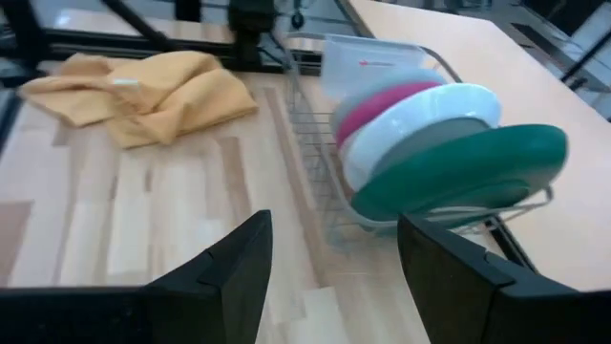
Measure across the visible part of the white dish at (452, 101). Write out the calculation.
Actual span ≈ 20.4 cm
Opposite edges: (344, 162), (493, 93)
Span in pixels = √((493 − 344)² + (162 − 93)²) = 164 px
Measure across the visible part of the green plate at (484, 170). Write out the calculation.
Actual span ≈ 19.7 cm
Opposite edges: (367, 184), (564, 159)
Span in pixels = √((564 − 367)² + (184 − 159)²) = 199 px
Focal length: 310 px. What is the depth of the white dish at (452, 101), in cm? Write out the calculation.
Depth = focal length × actual span / span in pixels = 310 × 20.4 / 164 = 38.6 cm
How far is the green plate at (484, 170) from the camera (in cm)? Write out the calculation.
Depth = focal length × actual span / span in pixels = 310 × 19.7 / 199 = 30.7 cm
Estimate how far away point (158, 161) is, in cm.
47.4
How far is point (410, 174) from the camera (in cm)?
30.0
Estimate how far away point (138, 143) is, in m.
0.478
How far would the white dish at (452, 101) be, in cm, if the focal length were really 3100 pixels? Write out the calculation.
Depth = focal length × actual span / span in pixels = 3100 × 20.4 / 164 = 385.6 cm
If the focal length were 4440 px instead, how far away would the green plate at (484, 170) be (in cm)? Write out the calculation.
Depth = focal length × actual span / span in pixels = 4440 × 19.7 / 199 = 439.5 cm
